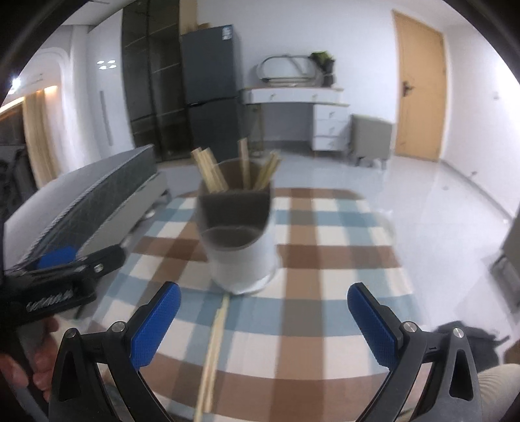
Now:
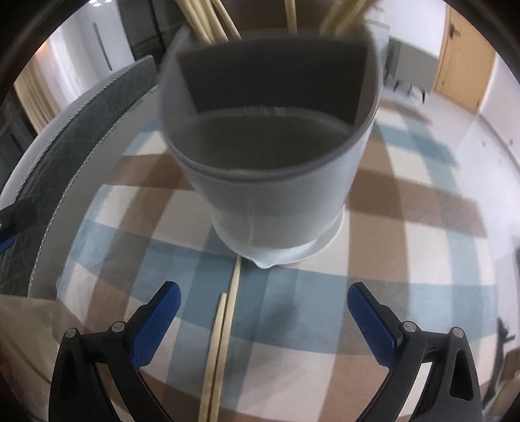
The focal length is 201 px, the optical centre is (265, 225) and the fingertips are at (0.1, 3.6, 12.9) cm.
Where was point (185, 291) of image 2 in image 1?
[197, 310]
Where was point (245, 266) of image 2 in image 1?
[230, 296]
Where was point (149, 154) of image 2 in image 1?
[166, 237]
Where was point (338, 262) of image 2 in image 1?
[278, 292]
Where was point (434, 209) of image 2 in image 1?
[347, 259]
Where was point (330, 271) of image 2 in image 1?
[273, 297]
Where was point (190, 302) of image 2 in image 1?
[200, 315]
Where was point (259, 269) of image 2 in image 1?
[236, 296]
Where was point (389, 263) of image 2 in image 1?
[310, 291]
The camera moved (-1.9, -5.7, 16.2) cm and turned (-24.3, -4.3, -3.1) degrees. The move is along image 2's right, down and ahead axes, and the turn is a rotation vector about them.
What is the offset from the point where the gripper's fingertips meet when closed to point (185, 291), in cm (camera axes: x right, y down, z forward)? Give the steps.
Match in image 1: (197, 310)
Lens distortion: too large to triangulate
Estimated depth ≈ 15.3 cm
Right of the camera ≈ -6.8 cm
Down from the camera ≈ 5.6 cm
From the fingertips = (right, down, depth) - fingertips = (-6.8, 5.6, 15.3) - (0.1, 3.6, 12.9) = (-6.9, 2.0, 2.4) cm
Is that point where the fingertips would close? no
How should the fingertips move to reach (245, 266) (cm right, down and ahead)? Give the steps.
Match in image 1: (230, 296)
Lens distortion: too large to triangulate
Estimated depth ≈ 16.1 cm
Right of the camera = (x - centre x) · depth / focal length = (245 - 265) · 16.1 / 201 = -1.6 cm
Down from the camera = (y - centre y) · depth / focal length = (266 - 225) · 16.1 / 201 = 3.3 cm
From the fingertips = (right, down, depth) - fingertips = (-1.6, 3.3, 16.1) - (0.1, 3.6, 12.9) = (-1.7, -0.3, 3.2) cm
Is that point where the fingertips would close? no
